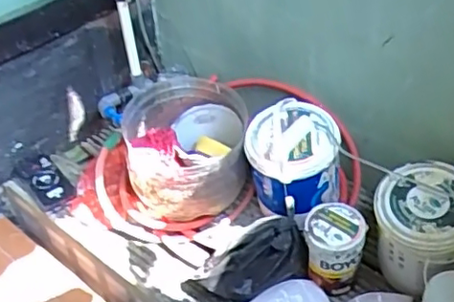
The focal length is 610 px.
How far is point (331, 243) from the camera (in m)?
1.08
